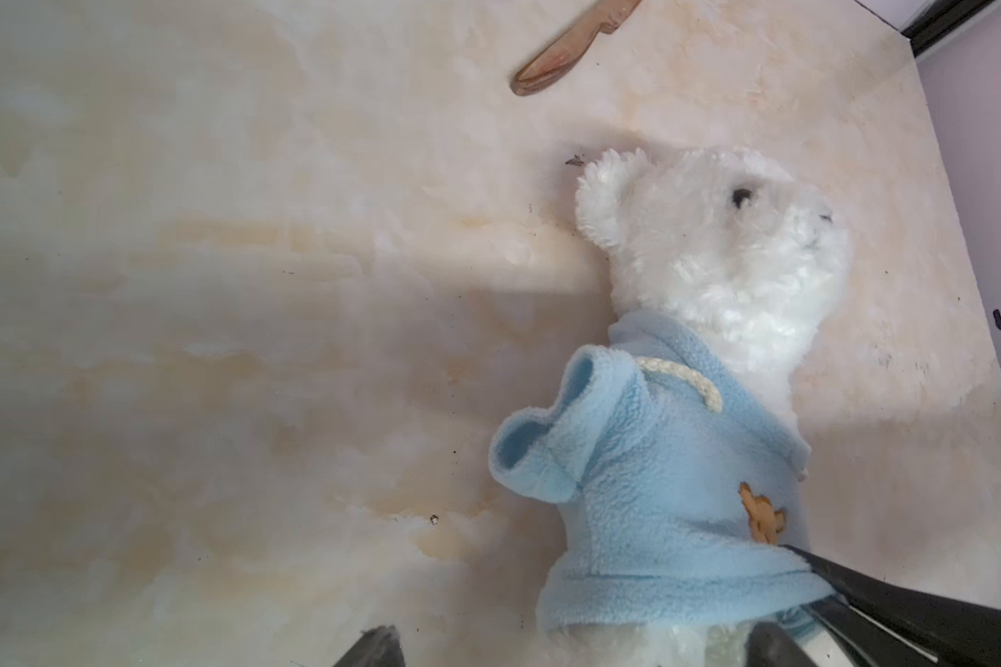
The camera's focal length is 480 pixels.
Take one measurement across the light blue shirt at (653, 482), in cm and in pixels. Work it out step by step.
Real span ≈ 12.2 cm
Edge pixels: (627, 314), (675, 624)
Apparent span = sqrt((675 - 627)^2 + (624 - 314)^2) = 314 px
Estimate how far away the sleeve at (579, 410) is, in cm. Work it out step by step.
Real span ≈ 5.4 cm
Edge pixels: (512, 491), (627, 354)
Apparent span = sqrt((627 - 512)^2 + (491 - 354)^2) = 179 px
Distance = focal length * real span / apparent span = 480 * 5.4 / 179 = 14.5 cm
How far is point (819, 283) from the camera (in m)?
0.20
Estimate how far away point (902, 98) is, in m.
0.58
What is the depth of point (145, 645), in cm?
15.2
